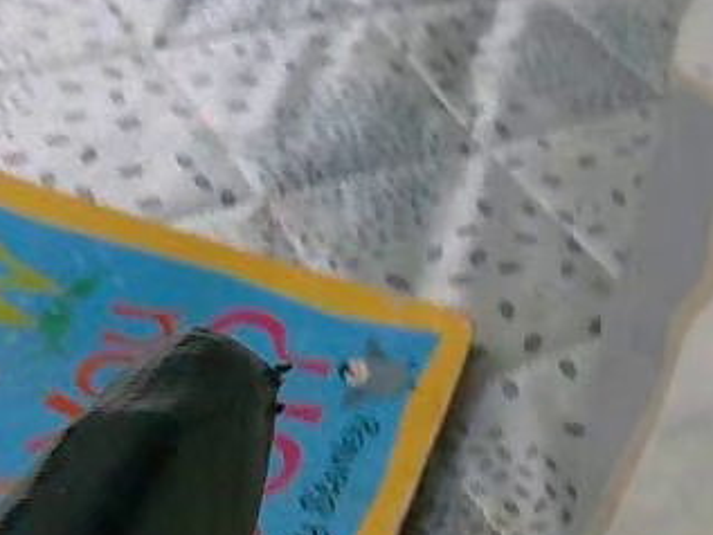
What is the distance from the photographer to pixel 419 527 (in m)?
0.246

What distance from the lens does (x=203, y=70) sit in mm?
385

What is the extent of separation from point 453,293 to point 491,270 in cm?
1.9

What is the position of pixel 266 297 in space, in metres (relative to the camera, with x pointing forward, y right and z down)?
(0.292, -0.027, 0.010)

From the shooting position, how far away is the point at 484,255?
322 millimetres

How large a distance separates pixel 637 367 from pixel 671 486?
50mm

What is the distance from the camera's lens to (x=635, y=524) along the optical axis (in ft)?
0.584

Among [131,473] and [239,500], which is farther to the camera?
[239,500]

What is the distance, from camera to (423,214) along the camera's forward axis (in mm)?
334

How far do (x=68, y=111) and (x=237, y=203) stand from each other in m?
0.079

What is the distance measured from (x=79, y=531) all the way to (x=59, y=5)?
38.6 centimetres

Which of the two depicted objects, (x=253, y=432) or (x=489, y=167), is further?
(x=489, y=167)

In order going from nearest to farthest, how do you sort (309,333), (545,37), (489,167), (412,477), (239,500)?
(239,500)
(412,477)
(309,333)
(489,167)
(545,37)

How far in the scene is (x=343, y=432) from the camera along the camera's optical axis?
10.01 inches

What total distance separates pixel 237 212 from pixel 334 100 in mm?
76

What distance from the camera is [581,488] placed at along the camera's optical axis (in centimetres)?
25.5

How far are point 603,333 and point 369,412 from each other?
0.090 m

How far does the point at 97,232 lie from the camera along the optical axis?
0.310 metres

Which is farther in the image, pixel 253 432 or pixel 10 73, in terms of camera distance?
pixel 10 73

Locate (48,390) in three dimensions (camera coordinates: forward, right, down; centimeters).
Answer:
(26.5, -8.3, 3.4)

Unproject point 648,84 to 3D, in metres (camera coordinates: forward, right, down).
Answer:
(0.407, 0.132, -0.083)

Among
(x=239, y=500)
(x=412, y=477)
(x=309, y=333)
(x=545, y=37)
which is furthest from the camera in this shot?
(x=545, y=37)

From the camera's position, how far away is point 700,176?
0.230 metres
